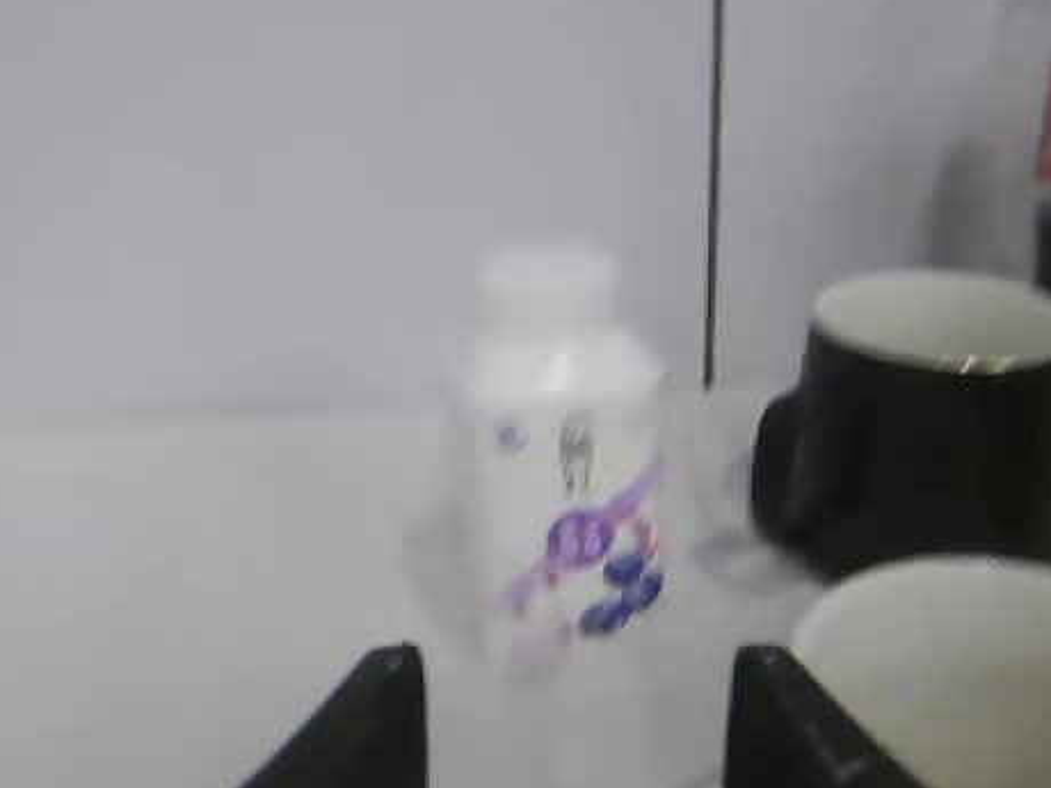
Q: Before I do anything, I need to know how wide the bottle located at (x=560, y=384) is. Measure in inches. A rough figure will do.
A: 2 inches.
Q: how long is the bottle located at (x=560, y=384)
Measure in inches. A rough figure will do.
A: 5 inches.
